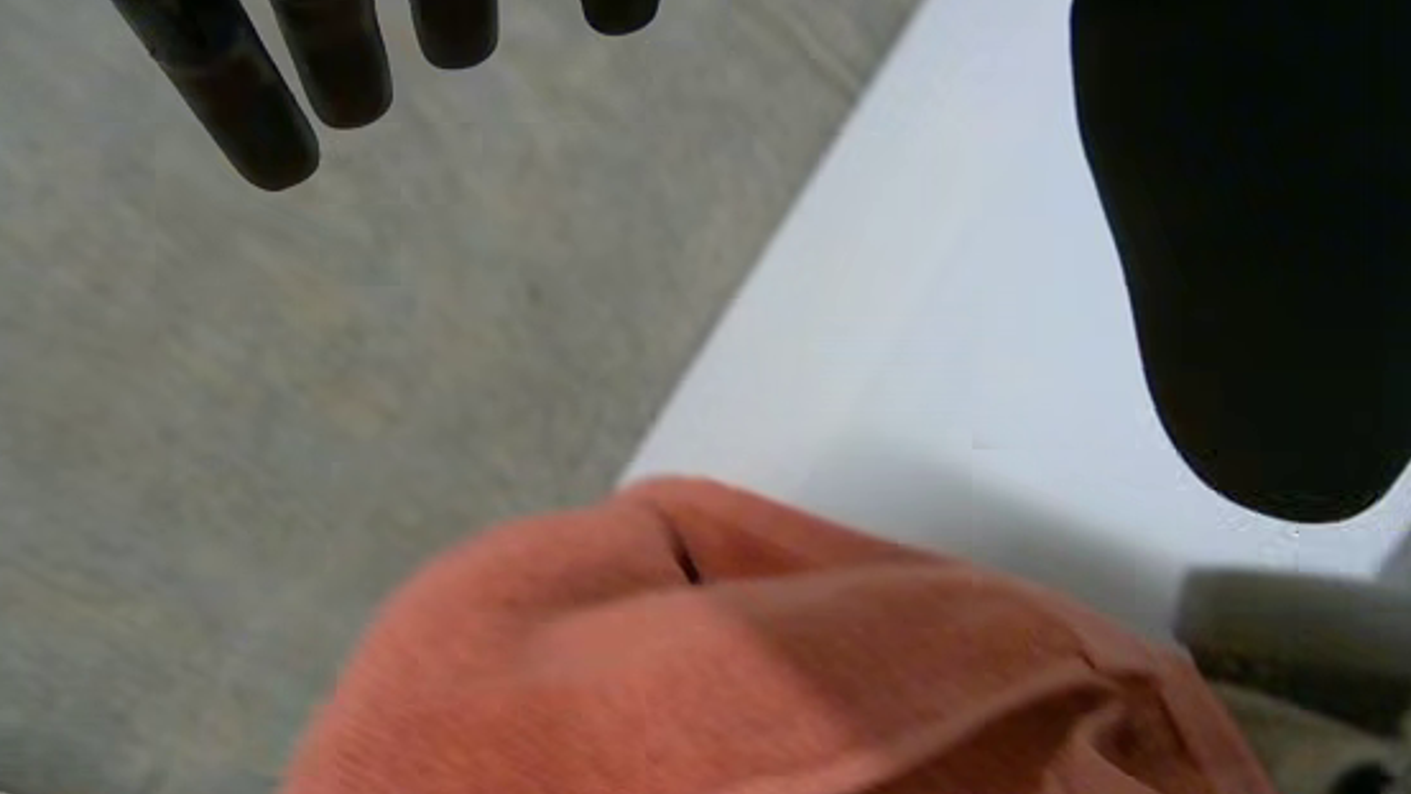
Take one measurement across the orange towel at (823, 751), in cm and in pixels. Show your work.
Actual size ≈ 19.4 cm
Edges: (299, 751), (1248, 751)
Apparent size = 1248 - 299 = 949 px
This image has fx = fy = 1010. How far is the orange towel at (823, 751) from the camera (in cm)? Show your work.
Depth = focal length * actual size / apparent size = 1010 * 19.4 / 949 = 20.6 cm
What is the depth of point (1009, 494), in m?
0.379
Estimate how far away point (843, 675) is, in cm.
20.8
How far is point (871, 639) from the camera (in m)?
0.214
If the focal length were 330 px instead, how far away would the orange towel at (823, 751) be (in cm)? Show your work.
Depth = focal length * actual size / apparent size = 330 * 19.4 / 949 = 6.7 cm
